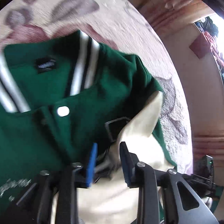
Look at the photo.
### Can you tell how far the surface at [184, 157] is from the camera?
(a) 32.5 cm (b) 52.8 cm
a

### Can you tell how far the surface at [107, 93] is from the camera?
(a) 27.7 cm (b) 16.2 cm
b

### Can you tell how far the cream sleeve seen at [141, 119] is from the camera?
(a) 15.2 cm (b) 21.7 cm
a

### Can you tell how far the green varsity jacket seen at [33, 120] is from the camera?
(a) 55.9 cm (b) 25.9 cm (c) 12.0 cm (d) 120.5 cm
c

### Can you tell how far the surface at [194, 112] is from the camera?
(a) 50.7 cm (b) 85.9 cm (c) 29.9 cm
b

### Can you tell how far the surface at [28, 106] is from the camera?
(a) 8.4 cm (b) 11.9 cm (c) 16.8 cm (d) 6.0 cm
b

